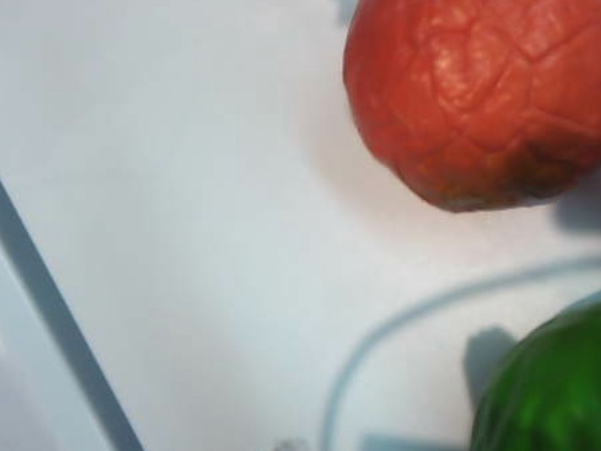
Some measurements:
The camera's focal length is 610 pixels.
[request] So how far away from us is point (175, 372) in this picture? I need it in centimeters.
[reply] 24.0 cm
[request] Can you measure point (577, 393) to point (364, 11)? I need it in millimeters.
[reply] 96 mm
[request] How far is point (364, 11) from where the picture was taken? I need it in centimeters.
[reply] 14.3 cm
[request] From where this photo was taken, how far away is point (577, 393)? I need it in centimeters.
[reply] 11.8 cm
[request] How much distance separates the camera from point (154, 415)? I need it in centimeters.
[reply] 24.4 cm
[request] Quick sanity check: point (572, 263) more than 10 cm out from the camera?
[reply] Yep
